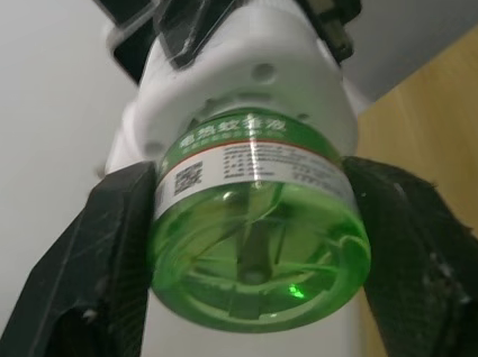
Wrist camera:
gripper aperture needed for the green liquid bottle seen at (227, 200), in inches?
1.4 inches
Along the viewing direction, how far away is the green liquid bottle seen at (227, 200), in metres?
0.073 metres
